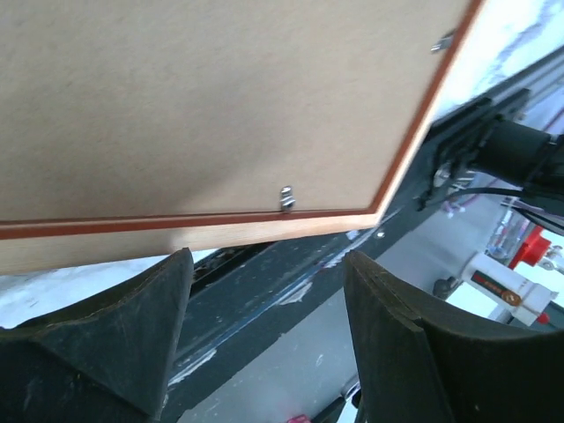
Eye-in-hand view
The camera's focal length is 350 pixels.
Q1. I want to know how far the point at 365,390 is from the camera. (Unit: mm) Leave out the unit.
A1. 109

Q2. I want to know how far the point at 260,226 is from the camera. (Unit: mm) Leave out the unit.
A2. 207

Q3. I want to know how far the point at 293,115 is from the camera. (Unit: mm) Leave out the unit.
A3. 189

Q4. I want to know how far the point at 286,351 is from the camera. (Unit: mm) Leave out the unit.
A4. 359

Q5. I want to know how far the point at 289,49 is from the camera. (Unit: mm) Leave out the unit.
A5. 164

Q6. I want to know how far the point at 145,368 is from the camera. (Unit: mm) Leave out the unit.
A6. 95

